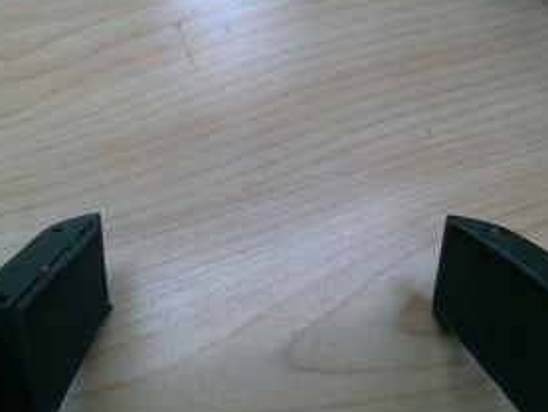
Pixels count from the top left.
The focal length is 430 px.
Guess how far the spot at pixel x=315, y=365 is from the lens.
9.8 centimetres.
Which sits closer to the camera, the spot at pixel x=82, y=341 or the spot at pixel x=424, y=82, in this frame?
The spot at pixel x=82, y=341.
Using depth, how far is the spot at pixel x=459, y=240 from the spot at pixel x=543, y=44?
11.0 centimetres.
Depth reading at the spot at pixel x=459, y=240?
8.5 centimetres.
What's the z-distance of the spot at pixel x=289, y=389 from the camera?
9.5 centimetres.
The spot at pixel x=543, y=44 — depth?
15.7 centimetres.
